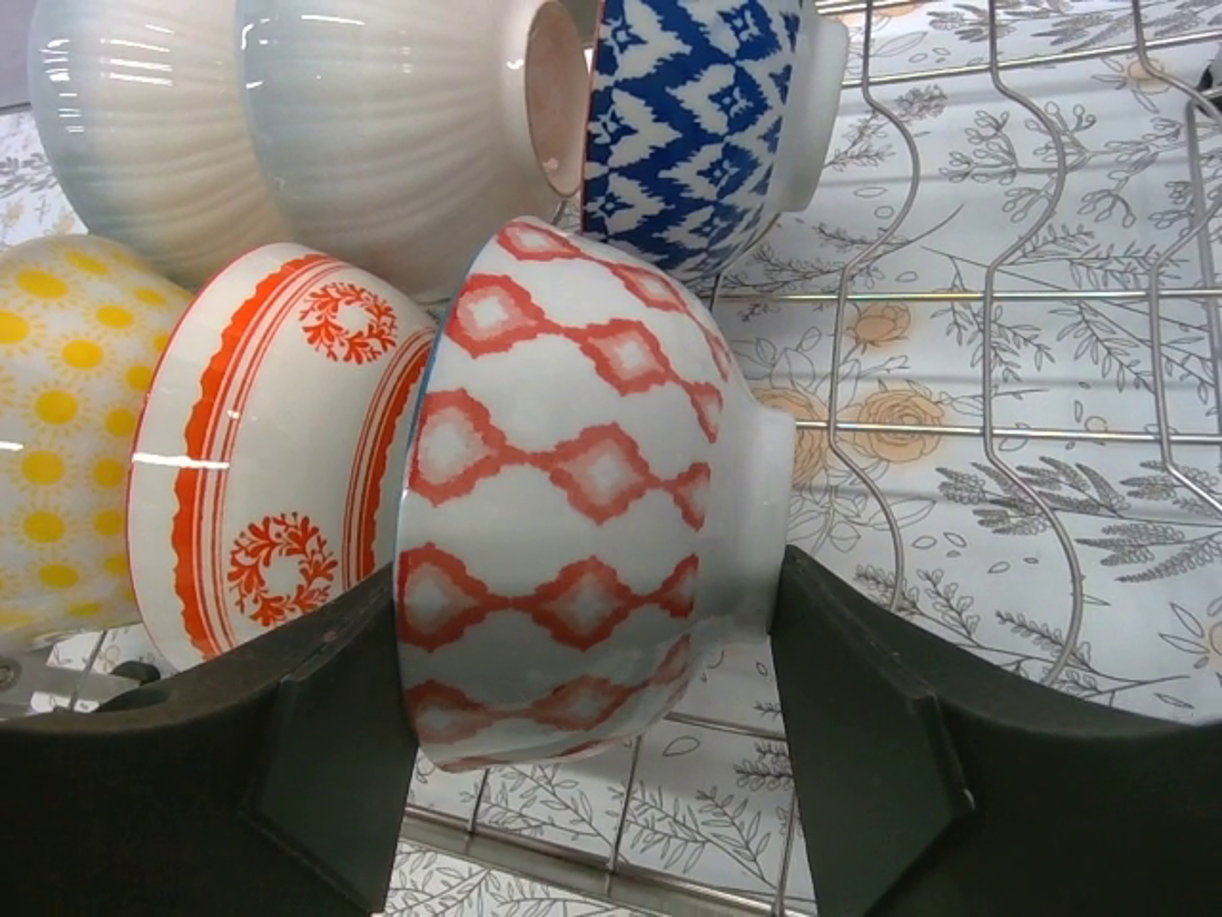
Please estimate the real-world length of the red-diamond patterned bowl located at [573, 497], taking its longest visible dimension.
9.4cm
Which of these is closer to the viewer: the red-diamond patterned bowl located at [573, 497] or the red-trimmed bowl located at [277, 440]?
The red-diamond patterned bowl
Compute the depth of the yellow-dotted bowl located at [67, 421] in camera coordinates.
17.3cm
What is the distance between the camera and the blue-patterned bowl located at [697, 115]?
16.5cm
